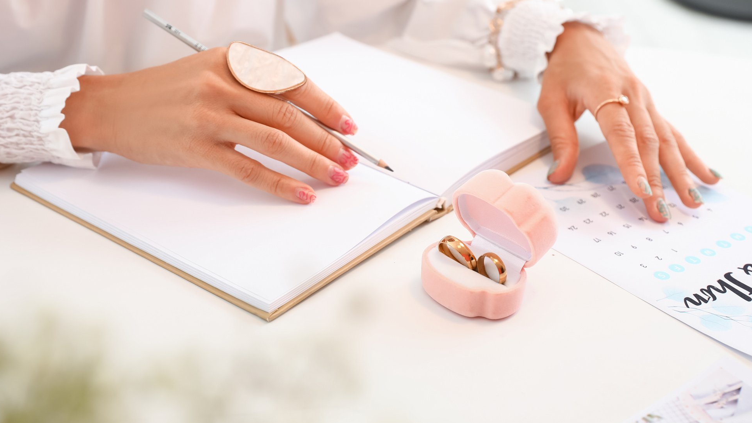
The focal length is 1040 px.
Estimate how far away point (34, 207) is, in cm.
60.9
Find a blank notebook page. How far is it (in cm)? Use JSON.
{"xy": [227, 219], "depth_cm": 58.4}
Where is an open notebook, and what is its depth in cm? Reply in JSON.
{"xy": [339, 219], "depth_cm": 58.1}
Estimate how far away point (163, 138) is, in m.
0.602
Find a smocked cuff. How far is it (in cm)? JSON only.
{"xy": [17, 115], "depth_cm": 61.2}
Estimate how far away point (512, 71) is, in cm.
78.3
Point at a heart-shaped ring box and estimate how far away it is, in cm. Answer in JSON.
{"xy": [492, 233], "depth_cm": 55.7}
